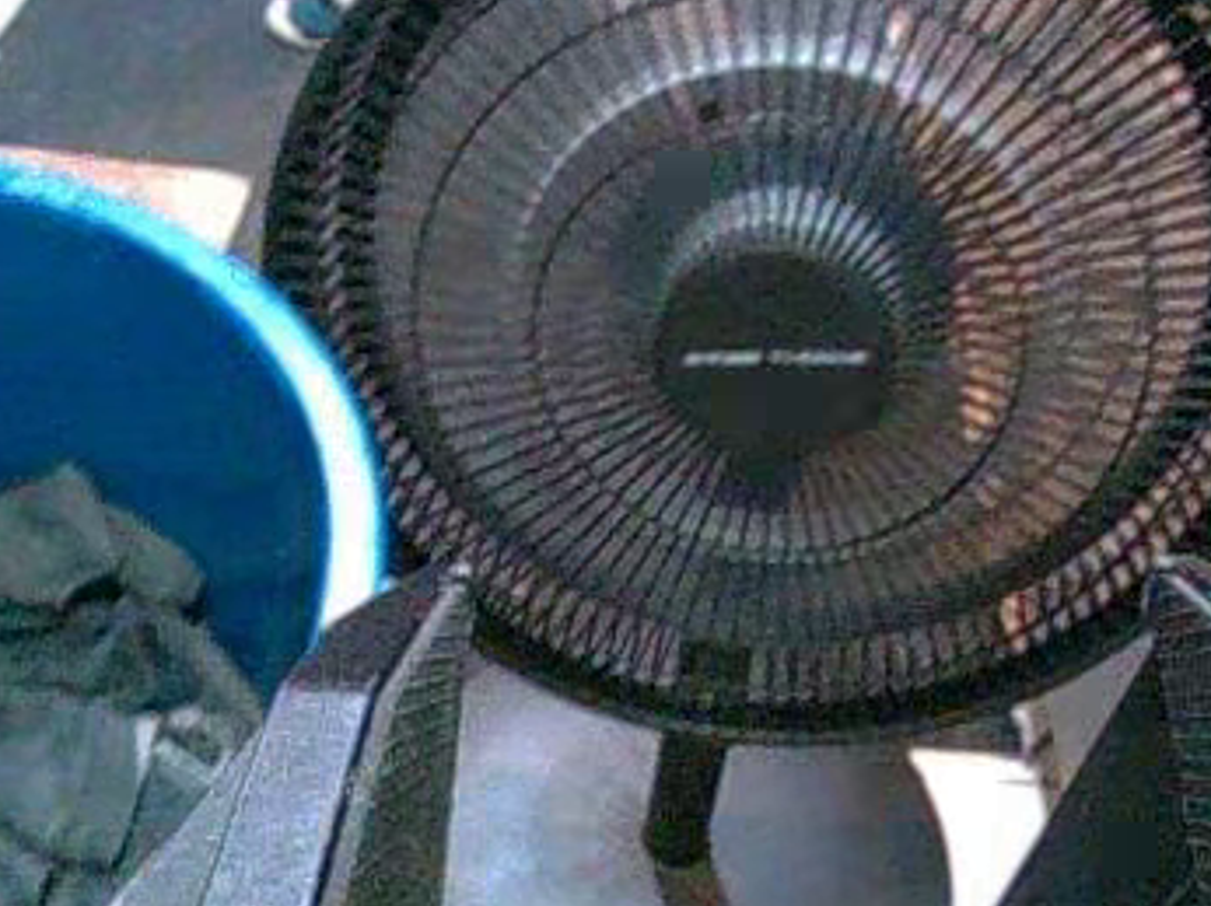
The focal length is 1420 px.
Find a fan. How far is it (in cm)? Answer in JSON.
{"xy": [789, 222], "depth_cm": 45.6}
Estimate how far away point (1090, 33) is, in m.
0.422
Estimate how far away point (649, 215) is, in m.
0.458
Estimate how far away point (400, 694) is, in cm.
9.0
